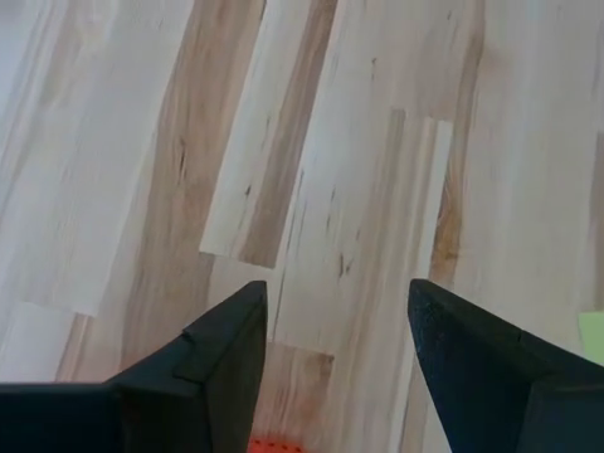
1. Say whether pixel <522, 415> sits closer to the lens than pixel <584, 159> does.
yes
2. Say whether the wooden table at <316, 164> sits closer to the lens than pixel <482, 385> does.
no
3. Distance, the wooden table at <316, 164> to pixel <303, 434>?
152 mm or so.
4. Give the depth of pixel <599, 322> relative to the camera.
I'd estimate 223 mm.
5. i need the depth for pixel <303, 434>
Estimated at 218 mm.
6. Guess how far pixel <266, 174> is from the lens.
The camera is 241 mm from pixel <266, 174>.
